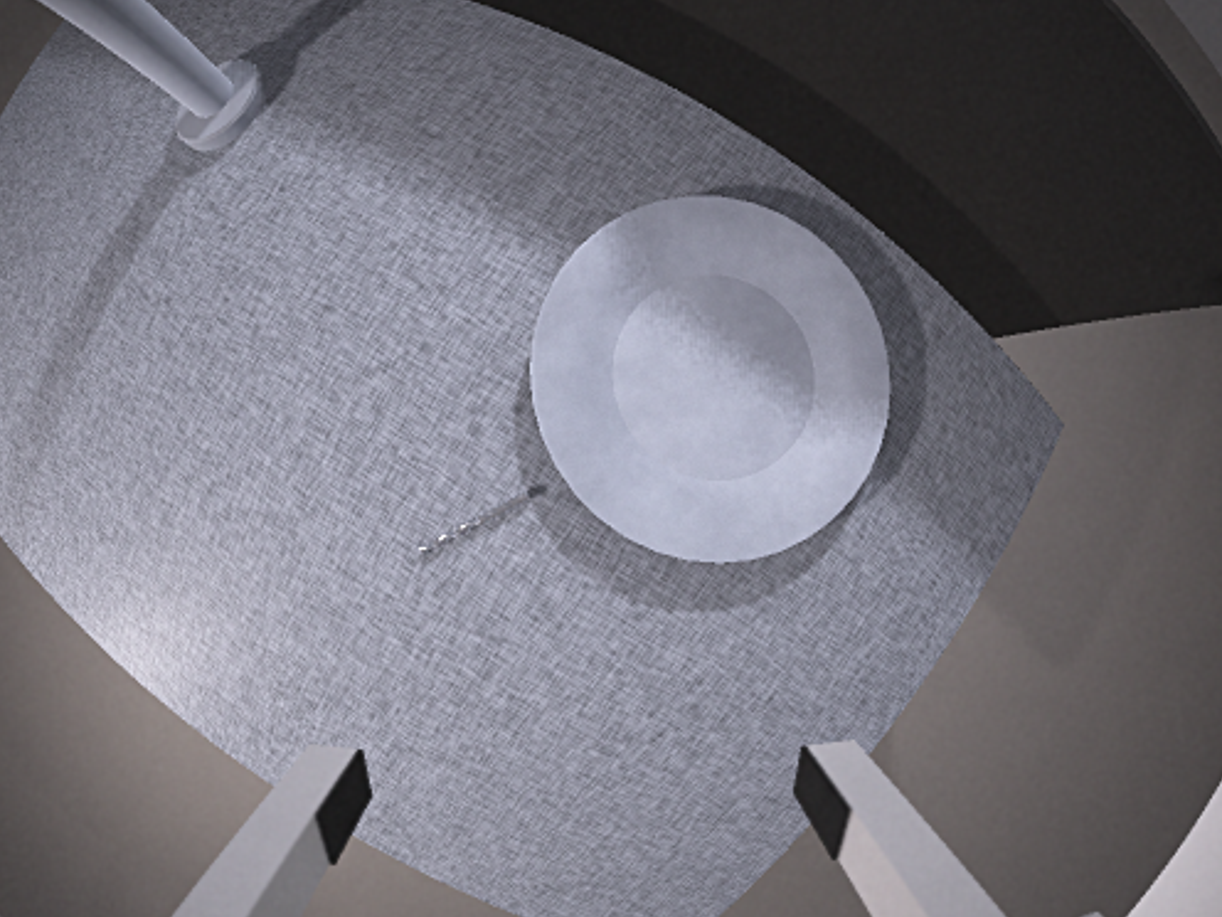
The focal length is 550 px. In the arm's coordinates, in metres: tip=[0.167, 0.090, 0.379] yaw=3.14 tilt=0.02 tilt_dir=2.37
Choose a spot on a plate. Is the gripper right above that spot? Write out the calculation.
Plate: pixel (710, 378)
Spot straight below the gripper: (575, 521)
Error right in the image ≈ 0.092 m
Error up in the image ≈ 0.099 m
Image right, in the arm's axes = (cos(yaw), sin(yaw)) = (cos(3.14), sin(3.14)) = (-1.000, 0.002)
Image up, in the arm's axes = (-sin(yaw), cos(yaw)) = (-0.002, -1.000)
Move = error right × image right + error up × image up = 0.092 × (-1.000, 0.002) + 0.099 × (-0.002, -1.000) = (-0.092, -0.099) m
Target = tip + move = (0.167, 0.090) + (-0.092, -0.099) = (0.075, -0.009) m
Distance to move = √((-0.092)² + (-0.099)²) = 0.135 m
Lined up (within 0.02 m)? 0.135 ≥ 0.02, so no
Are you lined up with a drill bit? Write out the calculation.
Drill bit: pixel (481, 518)
Spot straight below the gripper: (575, 521)
Error right in the image ≈ -0.063 m
Error up in the image ≈ 0.003 m
Image right, in the arm's axes = (cos(yaw), sin(yaw)) = (cos(3.14), sin(3.14)) = (-1.000, 0.002)
Image up, in the arm's axes = (-sin(yaw), cos(yaw)) = (-0.002, -1.000)
Move = error right × image right + error up × image up = -0.063 × (-1.000, 0.002) + 0.003 × (-0.002, -1.000) = (0.063, -0.003) m
Target = tip + move = (0.167, 0.090) + (0.063, -0.003) = (0.230, 0.087) m
Distance to move = √(0.063² + (-0.003)²) = 0.063 m
Lined up (within 0.02 m)? 0.063 ≥ 0.02, so no
